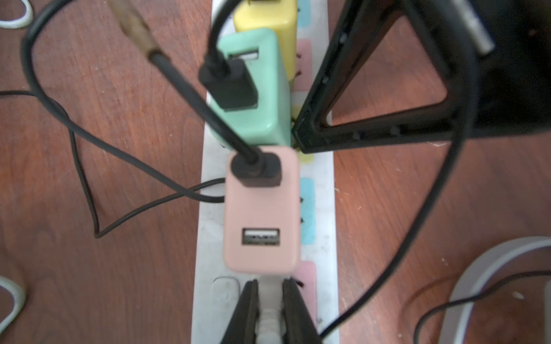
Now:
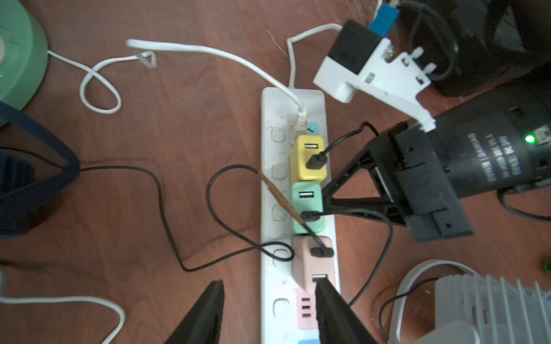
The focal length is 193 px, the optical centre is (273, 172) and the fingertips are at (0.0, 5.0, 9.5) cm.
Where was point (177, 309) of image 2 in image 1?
[91, 293]
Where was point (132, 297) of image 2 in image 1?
[36, 273]
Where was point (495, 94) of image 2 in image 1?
out of view
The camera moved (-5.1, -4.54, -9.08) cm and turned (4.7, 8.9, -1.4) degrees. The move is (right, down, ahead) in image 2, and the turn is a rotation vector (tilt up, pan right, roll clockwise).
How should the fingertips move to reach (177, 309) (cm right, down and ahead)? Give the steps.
In image 1: (91, 293)
Lens distortion: small
With the camera's turn undone = (91, 293) rotated by (-4.7, -8.9, 1.4) degrees = (4, 338)
Disparity in x = 4 - 177 = -173 px
Pixels from centre = 4 - 273 = -269 px
Depth = (focal length * move right - pixels from centre * move ahead) / disparity = (193 * (-5.1) - (-269) * (-9.08)) / (-173) = (-984.3 - 2442.52) / (-173) = -3426.82 / (-173) = 19.8 cm
Right of the camera ≈ -9.8 cm
Down from the camera ≈ 13.2 cm
From the fingertips = (right, down, depth) - fingertips = (-9.8, 13.2, 19.8) - (0.0, 5.0, 9.5) = (-9.8, 8.2, 10.3) cm
Would the fingertips close on that exact spot? no
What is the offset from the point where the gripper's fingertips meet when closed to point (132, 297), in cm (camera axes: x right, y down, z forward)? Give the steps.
In image 1: (36, 273)
Lens distortion: small
With the camera's turn undone = (36, 273) rotated by (-4.7, -8.9, 1.4) degrees = (-80, 317)
Disparity in x = -80 - 132 = -212 px
Pixels from centre = -80 - 273 = -353 px
Depth = (focal length * move right - pixels from centre * move ahead) / disparity = (193 * (-5.1) - (-353) * (-9.08)) / (-212) = (-984.3 - 3205.24) / (-212) = -4189.54 / (-212) = 19.8 cm
Right of the camera ≈ -14.5 cm
Down from the camera ≈ 12.1 cm
From the fingertips = (right, down, depth) - fingertips = (-14.5, 12.1, 19.8) - (0.0, 5.0, 9.5) = (-14.5, 7.1, 10.3) cm
Would the fingertips close on that exact spot? no
